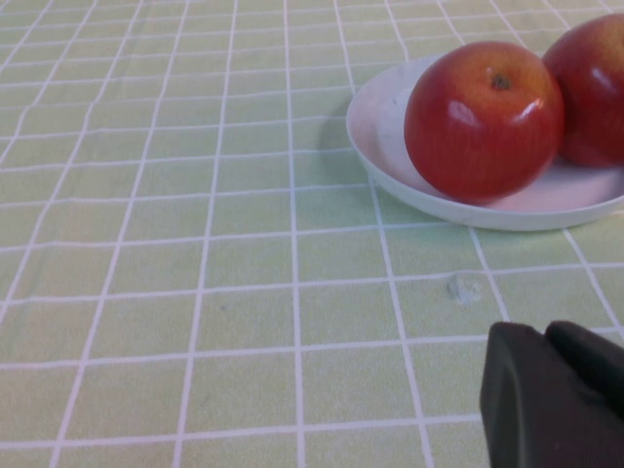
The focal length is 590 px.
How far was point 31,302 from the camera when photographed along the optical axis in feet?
0.972

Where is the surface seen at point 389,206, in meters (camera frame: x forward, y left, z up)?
(0.338, -0.047, 0.020)

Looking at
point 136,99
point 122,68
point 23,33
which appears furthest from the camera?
point 23,33

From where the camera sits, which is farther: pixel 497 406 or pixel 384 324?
pixel 384 324

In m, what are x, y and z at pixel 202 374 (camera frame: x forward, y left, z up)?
(0.258, 0.046, -0.058)

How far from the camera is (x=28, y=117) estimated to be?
0.435m

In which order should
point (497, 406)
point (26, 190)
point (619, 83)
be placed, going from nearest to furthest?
point (497, 406), point (619, 83), point (26, 190)

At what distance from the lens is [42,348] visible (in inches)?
10.80

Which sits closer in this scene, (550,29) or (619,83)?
(619,83)

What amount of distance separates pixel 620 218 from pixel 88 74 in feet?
1.318

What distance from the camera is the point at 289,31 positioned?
526 millimetres

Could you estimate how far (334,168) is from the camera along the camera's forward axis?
0.369 metres

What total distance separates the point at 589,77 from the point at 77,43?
42.5 cm

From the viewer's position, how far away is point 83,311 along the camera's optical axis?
29.0cm

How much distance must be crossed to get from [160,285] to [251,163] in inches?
4.44

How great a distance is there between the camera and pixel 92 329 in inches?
11.08

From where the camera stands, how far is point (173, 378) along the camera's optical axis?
25.8 cm

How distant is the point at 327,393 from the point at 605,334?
12.6 centimetres

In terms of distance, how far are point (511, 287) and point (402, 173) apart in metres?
0.103

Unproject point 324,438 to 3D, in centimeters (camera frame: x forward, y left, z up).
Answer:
(23.3, -0.6, -7.8)

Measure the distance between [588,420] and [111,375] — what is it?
8.87 inches

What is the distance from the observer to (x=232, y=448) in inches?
9.14

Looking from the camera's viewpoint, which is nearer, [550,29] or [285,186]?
[285,186]
